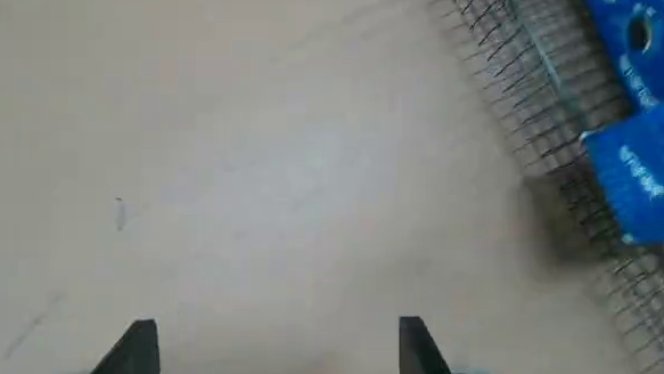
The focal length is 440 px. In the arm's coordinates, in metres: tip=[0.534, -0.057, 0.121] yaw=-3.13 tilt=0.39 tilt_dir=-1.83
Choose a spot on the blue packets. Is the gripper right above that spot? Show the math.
Blue packets: at (623, 8)
Going straight down, the gripper lands at: (273, 309)
Error right in the picture ≈ 0.239 m
Error up in the picture ≈ 0.199 m
Picture right, in the arm's axes = (cos(yaw), sin(yaw)) = (cos(-3.13), sin(-3.13)) = (-1.000, -0.012)
Picture up, in the arm's axes = (-sin(yaw), cos(yaw)) = (0.012, -1.000)
Move = error right · picture right + error up · picture up = 0.239 · (-1.000, -0.012) + 0.199 · (0.012, -1.000) = (-0.237, -0.202) m
Goal = tip + move = (0.534, -0.057) + (-0.237, -0.202) = (0.297, -0.259) m
Distance to move = √((-0.237)² + (-0.202)²) = 0.311 m
Lined up (within 0.02 m)? 0.311 ≥ 0.02, so no
